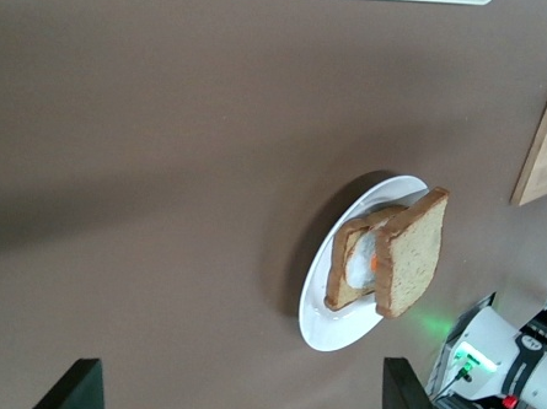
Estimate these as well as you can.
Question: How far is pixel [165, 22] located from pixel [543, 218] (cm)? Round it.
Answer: ~103 centimeters

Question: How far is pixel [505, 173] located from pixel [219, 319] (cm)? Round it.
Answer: ~57 centimeters

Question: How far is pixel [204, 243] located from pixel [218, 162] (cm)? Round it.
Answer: ~7 centimeters

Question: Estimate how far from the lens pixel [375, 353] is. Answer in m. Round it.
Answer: Looks like 0.74 meters.

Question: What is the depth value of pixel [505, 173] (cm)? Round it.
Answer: Close to 79 centimeters.

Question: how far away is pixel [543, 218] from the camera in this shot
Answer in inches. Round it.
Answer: 42 inches or so.

